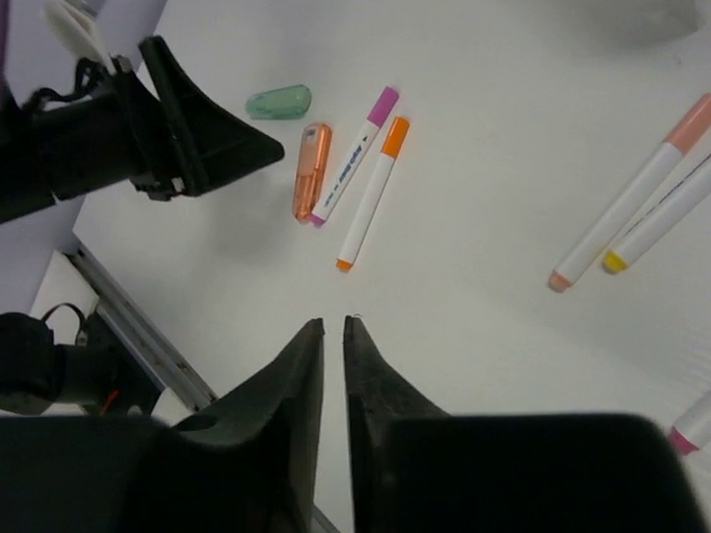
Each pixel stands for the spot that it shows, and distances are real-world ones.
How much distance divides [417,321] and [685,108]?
190 millimetres

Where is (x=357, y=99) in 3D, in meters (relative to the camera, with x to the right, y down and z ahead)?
(0.002, -0.139, 0.407)

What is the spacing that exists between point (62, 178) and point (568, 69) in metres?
0.314

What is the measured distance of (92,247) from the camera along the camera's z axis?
65.9 cm

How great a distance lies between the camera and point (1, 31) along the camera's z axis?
0.805 ft

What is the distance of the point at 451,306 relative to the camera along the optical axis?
31.3cm

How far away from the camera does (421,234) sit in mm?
339

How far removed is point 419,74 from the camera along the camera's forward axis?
37.2cm

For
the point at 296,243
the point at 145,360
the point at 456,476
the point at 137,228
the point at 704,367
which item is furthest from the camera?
the point at 137,228

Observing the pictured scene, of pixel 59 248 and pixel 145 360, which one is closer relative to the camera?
pixel 145 360

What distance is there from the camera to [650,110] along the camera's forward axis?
26.5 centimetres

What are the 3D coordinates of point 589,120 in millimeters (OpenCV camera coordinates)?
(136, -85, 285)

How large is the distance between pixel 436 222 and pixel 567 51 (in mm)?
132

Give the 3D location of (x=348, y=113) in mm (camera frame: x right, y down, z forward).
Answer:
(-6, -127, 411)

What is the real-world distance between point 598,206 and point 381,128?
6.92 inches

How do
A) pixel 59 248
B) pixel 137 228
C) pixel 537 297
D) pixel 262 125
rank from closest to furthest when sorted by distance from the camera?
pixel 537 297, pixel 262 125, pixel 137 228, pixel 59 248

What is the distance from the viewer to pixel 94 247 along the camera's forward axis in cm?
65.7

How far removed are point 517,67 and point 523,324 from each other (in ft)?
0.553

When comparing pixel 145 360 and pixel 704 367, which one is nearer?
pixel 704 367

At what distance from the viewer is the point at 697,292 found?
0.770 ft

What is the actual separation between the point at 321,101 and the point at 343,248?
15.1 centimetres

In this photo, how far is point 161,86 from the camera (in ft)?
0.980

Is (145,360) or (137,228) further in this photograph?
(137,228)
